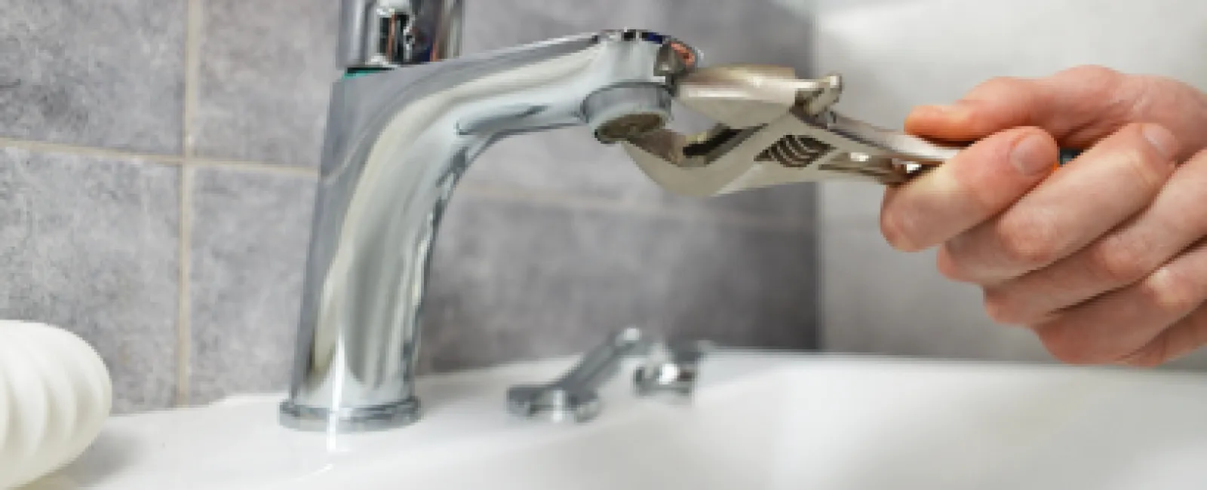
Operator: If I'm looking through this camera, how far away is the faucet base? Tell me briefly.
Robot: That's 15.0 inches.
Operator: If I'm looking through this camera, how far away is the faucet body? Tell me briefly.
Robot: That's 14.5 inches.
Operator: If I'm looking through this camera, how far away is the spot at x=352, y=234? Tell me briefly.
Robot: That's 14.6 inches.
